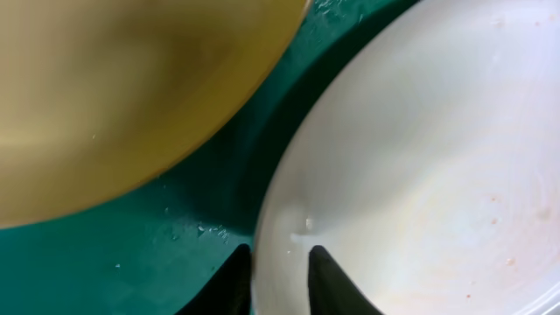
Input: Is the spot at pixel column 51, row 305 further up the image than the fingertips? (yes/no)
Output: no
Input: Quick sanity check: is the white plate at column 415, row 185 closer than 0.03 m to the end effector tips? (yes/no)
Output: no
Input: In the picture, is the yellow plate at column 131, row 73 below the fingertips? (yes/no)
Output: no
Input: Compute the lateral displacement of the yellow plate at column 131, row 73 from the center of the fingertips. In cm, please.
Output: left by 4.4
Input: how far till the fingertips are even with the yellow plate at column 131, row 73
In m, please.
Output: 0.015
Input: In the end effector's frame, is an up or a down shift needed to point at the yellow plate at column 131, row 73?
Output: up
